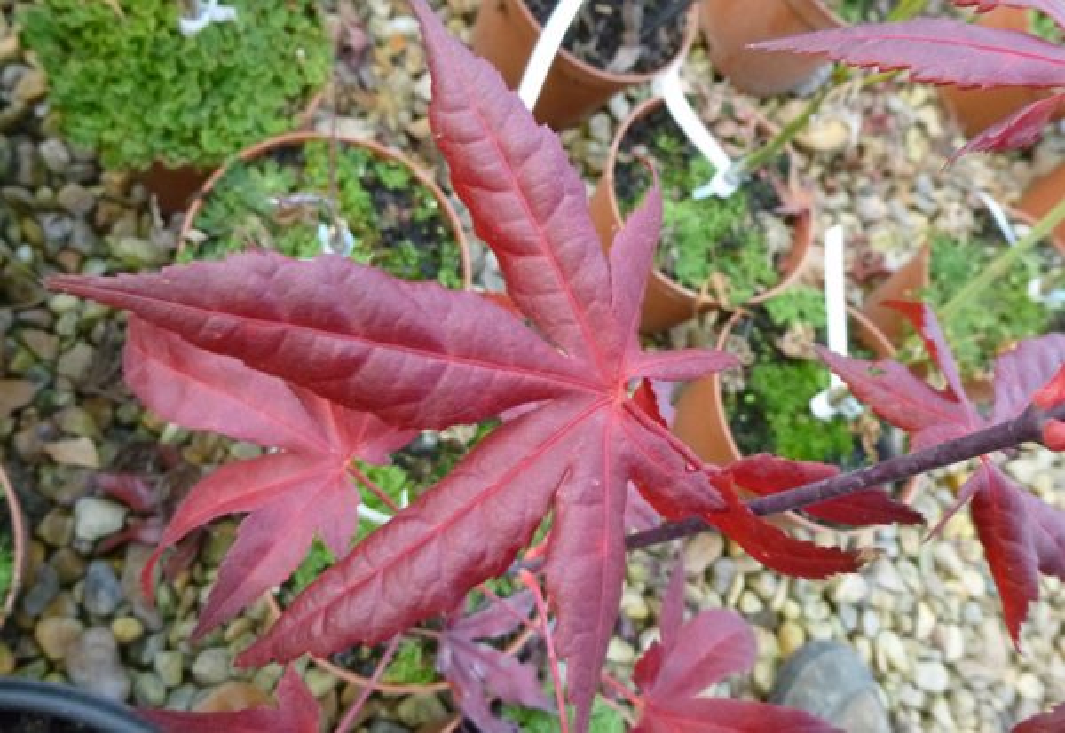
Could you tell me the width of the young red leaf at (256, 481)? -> roughly 0.080 meters
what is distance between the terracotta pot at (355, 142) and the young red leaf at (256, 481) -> They're about 0.184 meters apart.
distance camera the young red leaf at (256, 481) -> Maybe 0.362 meters.
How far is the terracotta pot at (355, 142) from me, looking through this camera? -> The camera is 0.508 meters from the terracotta pot at (355, 142).
